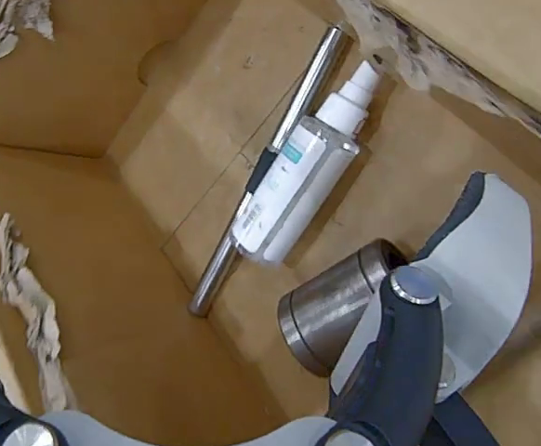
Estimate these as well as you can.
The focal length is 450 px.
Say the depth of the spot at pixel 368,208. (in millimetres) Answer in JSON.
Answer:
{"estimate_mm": 288}
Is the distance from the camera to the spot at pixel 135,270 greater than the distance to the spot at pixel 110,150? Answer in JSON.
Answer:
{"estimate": false}
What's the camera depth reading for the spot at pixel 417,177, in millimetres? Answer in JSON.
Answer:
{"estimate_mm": 273}
